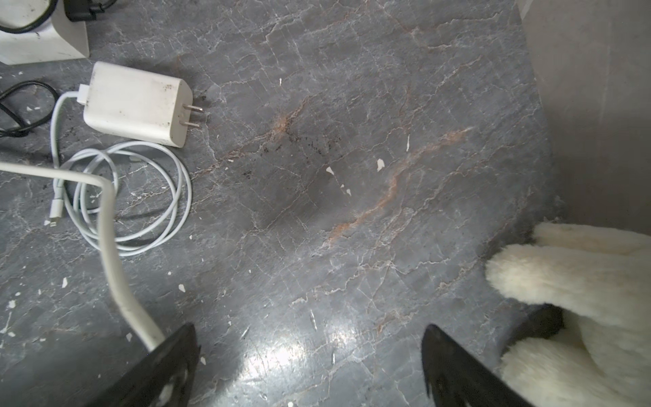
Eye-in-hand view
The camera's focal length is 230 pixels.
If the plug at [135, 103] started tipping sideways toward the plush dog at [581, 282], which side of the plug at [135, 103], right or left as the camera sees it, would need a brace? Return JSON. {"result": "right"}
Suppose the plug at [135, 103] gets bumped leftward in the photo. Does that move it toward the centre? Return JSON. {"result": "no"}
